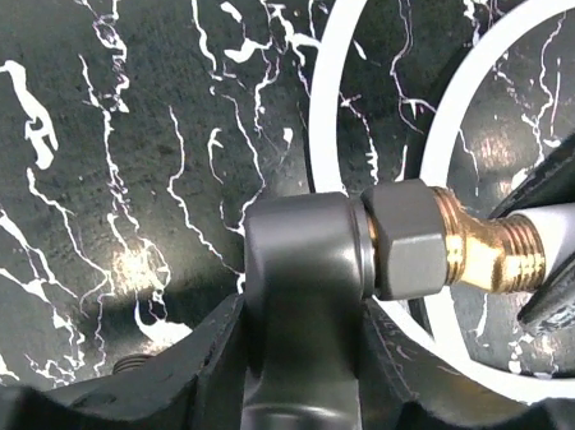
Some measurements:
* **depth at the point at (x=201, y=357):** 94 millimetres
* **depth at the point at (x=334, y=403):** 124 millimetres
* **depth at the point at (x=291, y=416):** 122 millimetres
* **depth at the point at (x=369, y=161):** 271 millimetres
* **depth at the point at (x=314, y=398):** 122 millimetres
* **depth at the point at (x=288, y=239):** 106 millimetres
